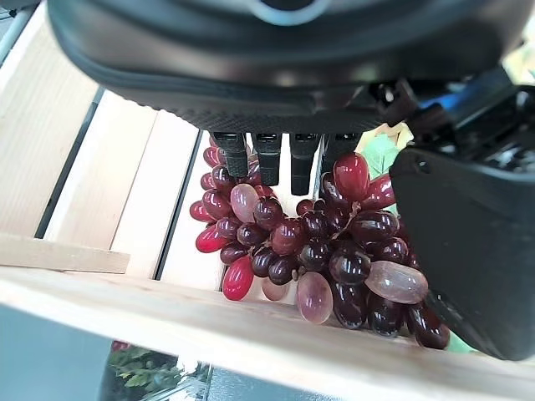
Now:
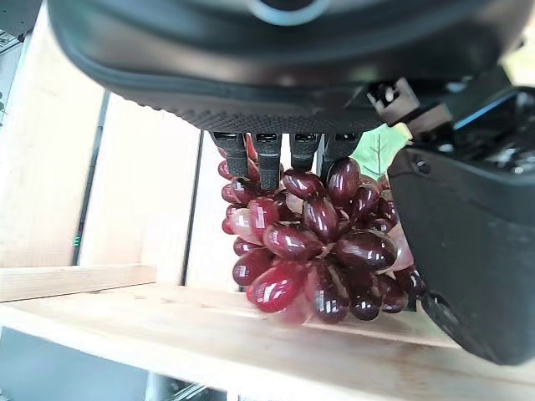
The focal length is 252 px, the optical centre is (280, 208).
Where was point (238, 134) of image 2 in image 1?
on the gripper
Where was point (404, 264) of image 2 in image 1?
hidden
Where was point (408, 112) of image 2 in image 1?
on the gripper
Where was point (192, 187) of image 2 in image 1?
[185, 178]
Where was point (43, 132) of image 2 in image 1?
[35, 91]
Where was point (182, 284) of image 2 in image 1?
[155, 278]
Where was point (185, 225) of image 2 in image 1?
[171, 217]
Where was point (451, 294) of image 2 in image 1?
on the gripper
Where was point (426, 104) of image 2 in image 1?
on the gripper
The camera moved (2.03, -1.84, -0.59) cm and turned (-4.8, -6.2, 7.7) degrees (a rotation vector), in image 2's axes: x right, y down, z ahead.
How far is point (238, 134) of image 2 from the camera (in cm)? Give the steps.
Match in image 1: it moves with the camera, so can't triangulate
Depth ≈ 10.8 cm
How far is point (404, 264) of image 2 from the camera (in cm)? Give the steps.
Match in image 1: hidden, so can't triangulate
Depth ≈ 10.8 cm
